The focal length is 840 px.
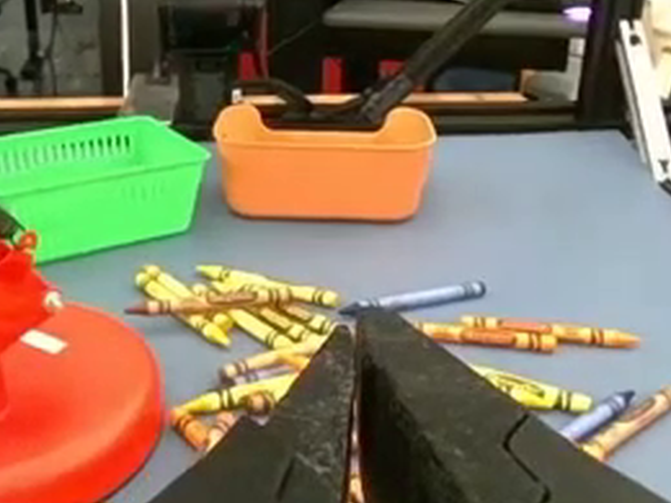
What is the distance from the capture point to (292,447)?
2.72 inches

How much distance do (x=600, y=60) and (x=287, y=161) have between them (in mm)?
380

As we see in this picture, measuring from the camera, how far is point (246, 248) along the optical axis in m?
0.554

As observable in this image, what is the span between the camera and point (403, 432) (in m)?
0.081

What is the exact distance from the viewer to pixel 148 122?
2.041 feet

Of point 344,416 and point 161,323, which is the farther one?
point 161,323

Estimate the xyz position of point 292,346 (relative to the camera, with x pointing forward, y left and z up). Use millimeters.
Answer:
(432, 23, -48)

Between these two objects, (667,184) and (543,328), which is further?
(667,184)

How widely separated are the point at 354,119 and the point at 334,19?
0.411 meters

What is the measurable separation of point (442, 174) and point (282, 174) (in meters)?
0.173

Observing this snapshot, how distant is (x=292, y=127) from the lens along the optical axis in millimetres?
738

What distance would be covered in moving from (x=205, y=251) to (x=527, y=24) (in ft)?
2.176

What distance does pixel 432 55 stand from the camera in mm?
759

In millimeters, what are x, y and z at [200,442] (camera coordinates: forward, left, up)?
(360, 59, -82)

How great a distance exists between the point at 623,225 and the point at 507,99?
30.3cm

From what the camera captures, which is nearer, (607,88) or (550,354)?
(550,354)

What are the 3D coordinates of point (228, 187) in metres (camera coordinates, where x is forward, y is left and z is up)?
(0.589, 0.077, 0.046)

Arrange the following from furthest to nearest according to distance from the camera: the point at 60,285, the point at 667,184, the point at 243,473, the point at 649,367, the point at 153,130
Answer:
the point at 667,184, the point at 153,130, the point at 60,285, the point at 649,367, the point at 243,473

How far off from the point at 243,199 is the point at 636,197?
0.998ft

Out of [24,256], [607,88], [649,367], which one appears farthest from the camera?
[607,88]

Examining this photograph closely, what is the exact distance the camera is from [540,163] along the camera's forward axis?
727 mm

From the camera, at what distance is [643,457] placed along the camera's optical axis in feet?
1.230

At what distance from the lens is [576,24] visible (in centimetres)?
105.1
